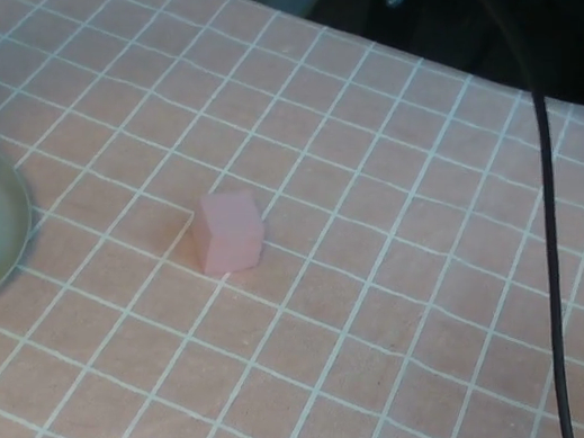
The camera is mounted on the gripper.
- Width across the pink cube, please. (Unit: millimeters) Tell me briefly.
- Approximately 44 mm.
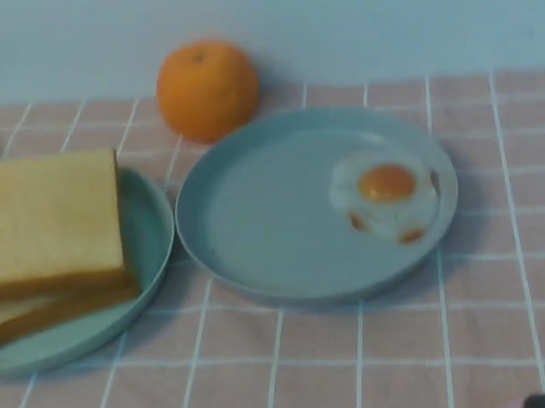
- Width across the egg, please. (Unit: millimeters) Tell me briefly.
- Approximately 77 mm.
